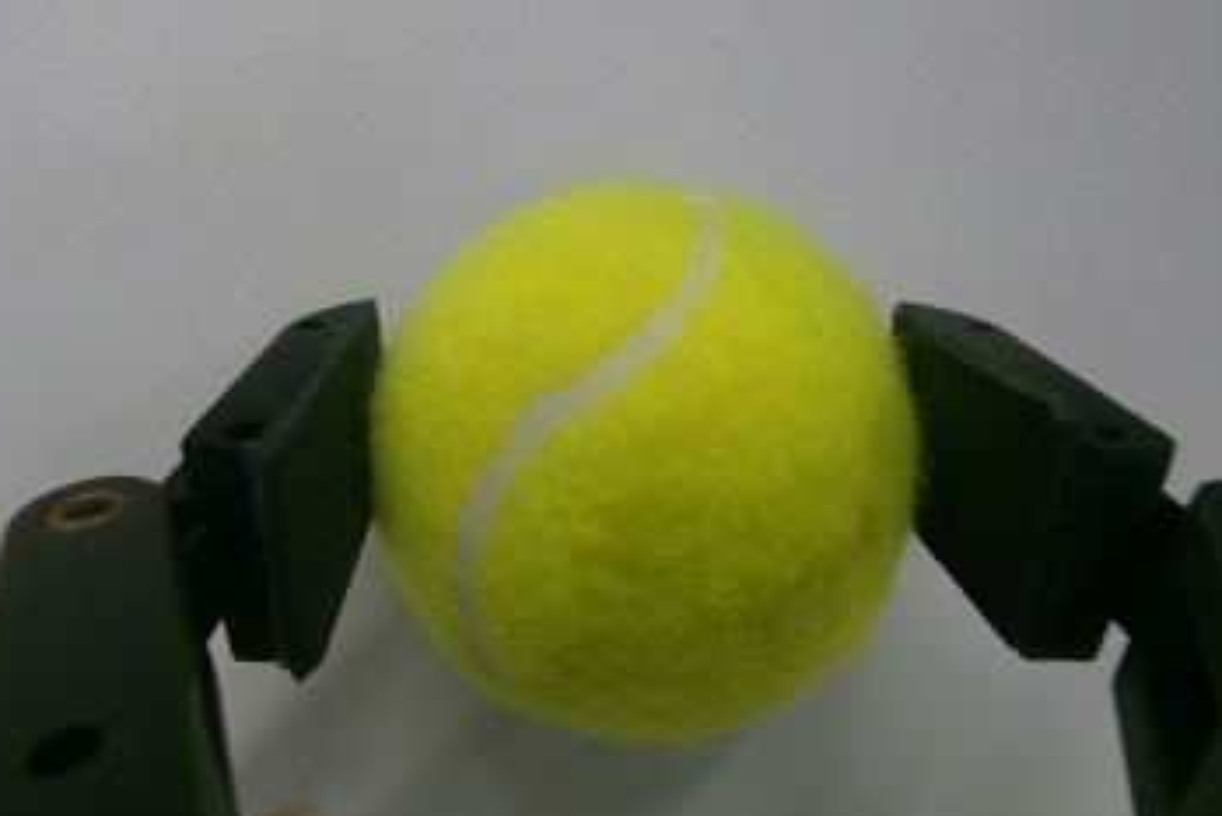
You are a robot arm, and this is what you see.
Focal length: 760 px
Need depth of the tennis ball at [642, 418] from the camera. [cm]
It's about 7.5 cm away.

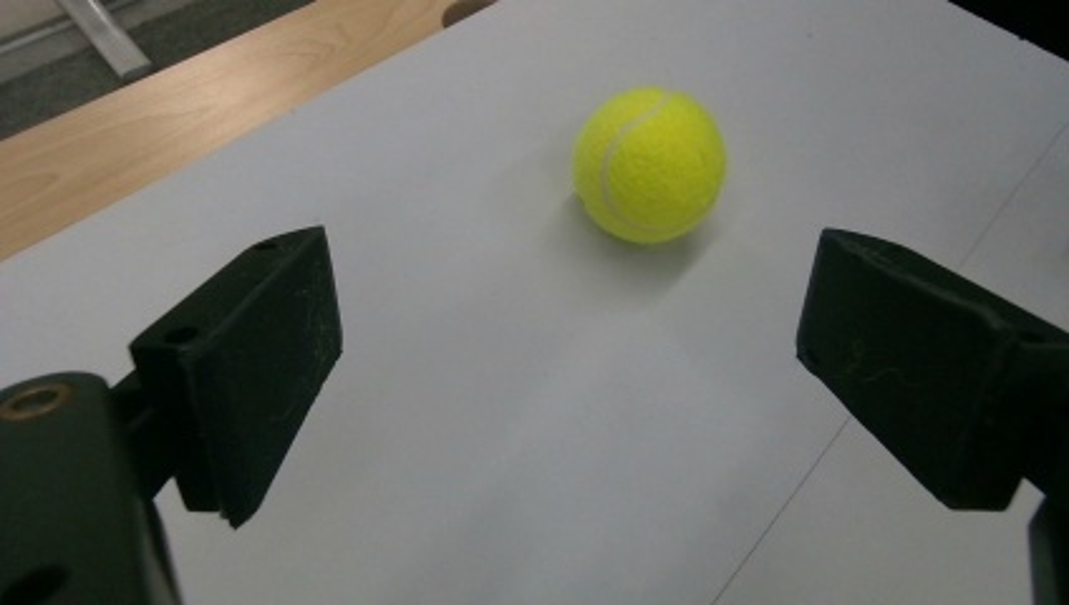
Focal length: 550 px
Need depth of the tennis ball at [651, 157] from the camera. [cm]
It's about 21.2 cm away.

